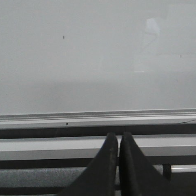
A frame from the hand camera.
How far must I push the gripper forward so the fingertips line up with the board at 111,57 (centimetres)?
9.5 centimetres
